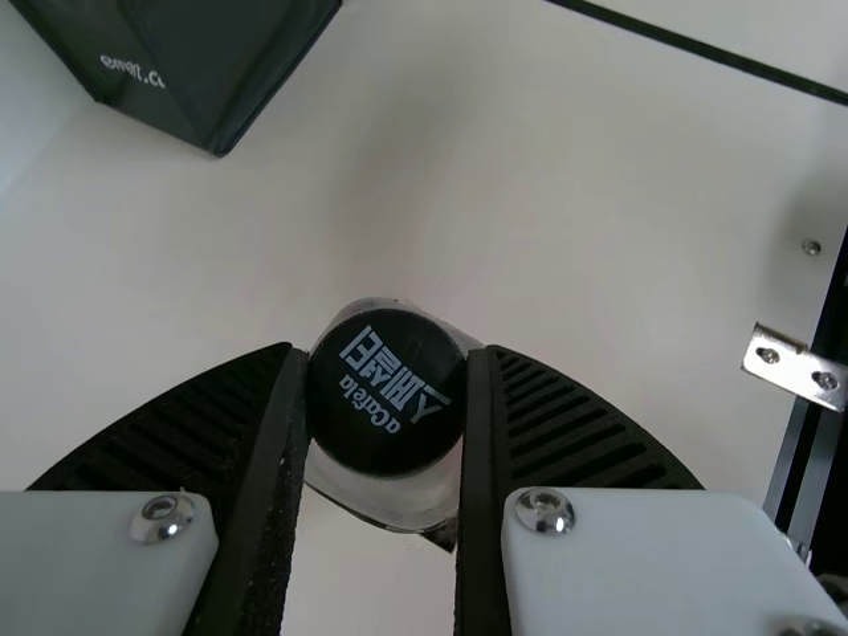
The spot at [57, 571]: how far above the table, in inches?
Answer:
about 11.3 inches
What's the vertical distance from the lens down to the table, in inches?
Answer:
about 13.9 inches
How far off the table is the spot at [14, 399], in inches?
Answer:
about 0.0 inches
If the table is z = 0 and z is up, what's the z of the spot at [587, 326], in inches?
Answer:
about 0.0 inches
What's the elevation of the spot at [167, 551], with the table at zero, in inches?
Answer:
about 11.2 inches
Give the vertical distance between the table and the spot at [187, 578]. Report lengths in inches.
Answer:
about 11.2 inches
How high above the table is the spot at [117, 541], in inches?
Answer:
about 11.1 inches
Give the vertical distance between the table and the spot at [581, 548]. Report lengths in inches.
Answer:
about 11.2 inches
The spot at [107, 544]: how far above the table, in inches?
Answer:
about 11.2 inches
